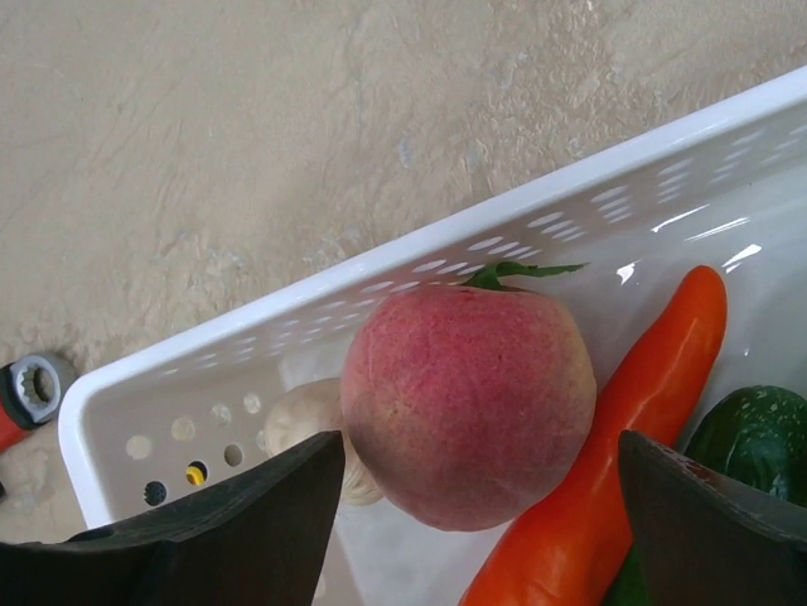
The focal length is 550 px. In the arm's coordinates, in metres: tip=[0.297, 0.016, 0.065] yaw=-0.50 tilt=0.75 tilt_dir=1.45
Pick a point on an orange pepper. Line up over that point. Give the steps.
Orange pepper: at (647, 403)
Where the gripper would land: (476, 445)
Offset right in the image ≈ 0.043 m
Offset up in the image ≈ 0.009 m
Image right, in the arm's axes = (cos(yaw), sin(yaw)) = (cos(-0.50), sin(-0.50)) = (0.878, -0.479)
Image up, in the arm's axes = (-sin(yaw), cos(yaw)) = (0.479, 0.878)
Move = offset right × image right + offset up × image up = 0.043 × (0.878, -0.479) + 0.009 × (0.479, 0.878) = (0.042, -0.013) m
New position = tip + move = (0.297, 0.016) + (0.042, -0.013) = (0.339, 0.003) m
Distance to move = √(0.042² + (-0.013)²) = 0.044 m
Already lined up (within 0.02 m)? 0.044 ≥ 0.02, so no
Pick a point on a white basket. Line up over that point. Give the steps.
White basket: at (357, 272)
Where the gripper would land: (476, 445)
Offset right in the image ≈ -0.018 m
Offset up in the image ≈ 0.046 m
Image right, in the arm's axes = (cos(yaw), sin(yaw)) = (cos(-0.50), sin(-0.50)) = (0.878, -0.479)
Image up, in the arm's axes = (-sin(yaw), cos(yaw)) = (0.479, 0.878)
Move = offset right × image right + offset up × image up = -0.018 × (0.878, -0.479) + 0.046 × (0.479, 0.878) = (0.006, 0.049) m
New position = tip + move = (0.297, 0.016) + (0.006, 0.049) = (0.303, 0.065) m
Distance to move = √(0.006² + 0.049²) = 0.049 m
Already lined up (within 0.02 m)? 0.049 ≥ 0.02, so no
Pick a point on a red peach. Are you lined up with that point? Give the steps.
Red peach: at (464, 417)
Where the gripper would land: (476, 445)
Offset right in the image ≈ 0.003 m
Offset up in the image ≈ 0.012 m
Image right, in the arm's axes = (cos(yaw), sin(yaw)) = (cos(-0.50), sin(-0.50)) = (0.878, -0.479)
Image up, in the arm's axes = (-sin(yaw), cos(yaw)) = (0.479, 0.878)
Move = offset right × image right + offset up × image up = 0.003 × (0.878, -0.479) + 0.012 × (0.479, 0.878) = (0.008, 0.009) m
New position = tip + move = (0.297, 0.016) + (0.008, 0.009) = (0.305, 0.025) m
Distance to move = √(0.008² + 0.009²) = 0.012 m
Lined up (within 0.02 m)? 0.012 < 0.02, so yes
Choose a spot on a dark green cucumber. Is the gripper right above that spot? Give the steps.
Dark green cucumber: at (760, 429)
Where the gripper would land: (476, 445)
Offset right in the image ≈ 0.072 m
Offset up in the image ≈ 0.004 m
Image right, in the arm's axes = (cos(yaw), sin(yaw)) = (cos(-0.50), sin(-0.50)) = (0.878, -0.479)
Image up, in the arm's axes = (-sin(yaw), cos(yaw)) = (0.479, 0.878)
Move = offset right × image right + offset up × image up = 0.072 × (0.878, -0.479) + 0.004 × (0.479, 0.878) = (0.065, -0.031) m
New position = tip + move = (0.297, 0.016) + (0.065, -0.031) = (0.362, -0.015) m
Distance to move = √(0.065² + (-0.031)²) = 0.072 m
Lined up (within 0.02 m)? 0.072 ≥ 0.02, so no
